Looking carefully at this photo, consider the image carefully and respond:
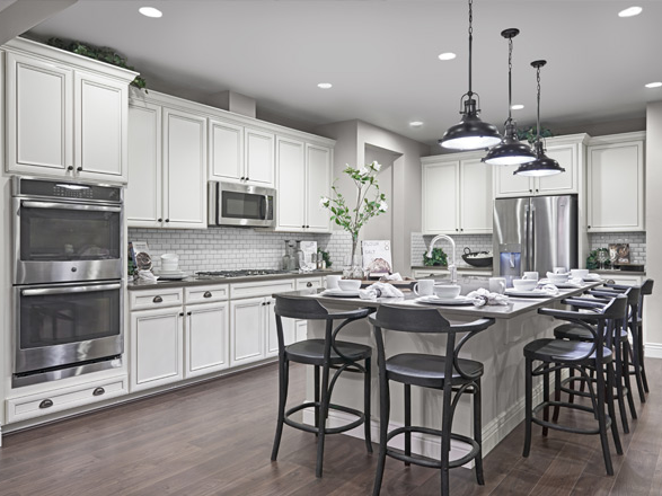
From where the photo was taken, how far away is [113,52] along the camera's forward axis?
417cm

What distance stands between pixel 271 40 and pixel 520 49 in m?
2.05

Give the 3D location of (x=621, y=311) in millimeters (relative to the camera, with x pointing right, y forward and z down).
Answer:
(1679, 2955, 368)

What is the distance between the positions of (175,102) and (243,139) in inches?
34.2

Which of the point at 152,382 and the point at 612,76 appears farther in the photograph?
the point at 612,76

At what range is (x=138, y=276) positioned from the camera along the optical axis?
171 inches

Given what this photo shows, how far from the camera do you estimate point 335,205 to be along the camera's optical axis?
259 inches

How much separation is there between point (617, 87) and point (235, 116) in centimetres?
393

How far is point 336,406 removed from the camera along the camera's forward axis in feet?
9.94

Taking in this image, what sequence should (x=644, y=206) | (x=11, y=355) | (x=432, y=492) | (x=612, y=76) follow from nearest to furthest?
(x=432, y=492) < (x=11, y=355) < (x=612, y=76) < (x=644, y=206)

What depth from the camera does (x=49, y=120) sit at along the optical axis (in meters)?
3.45

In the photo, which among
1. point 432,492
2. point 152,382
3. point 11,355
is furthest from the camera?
point 152,382

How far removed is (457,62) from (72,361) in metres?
3.95

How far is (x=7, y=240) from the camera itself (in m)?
3.22

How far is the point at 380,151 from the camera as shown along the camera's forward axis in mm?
7349

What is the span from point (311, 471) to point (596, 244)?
548 centimetres

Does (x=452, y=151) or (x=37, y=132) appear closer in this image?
(x=37, y=132)

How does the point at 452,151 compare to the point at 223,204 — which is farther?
the point at 452,151

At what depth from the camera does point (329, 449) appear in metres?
3.07

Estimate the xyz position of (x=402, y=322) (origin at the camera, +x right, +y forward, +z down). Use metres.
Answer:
(0.33, 2.37, 0.35)

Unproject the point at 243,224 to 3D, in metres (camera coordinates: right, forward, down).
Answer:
(-0.92, 5.28, -0.24)

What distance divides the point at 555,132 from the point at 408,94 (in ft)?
9.00

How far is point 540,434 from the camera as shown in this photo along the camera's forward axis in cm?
334
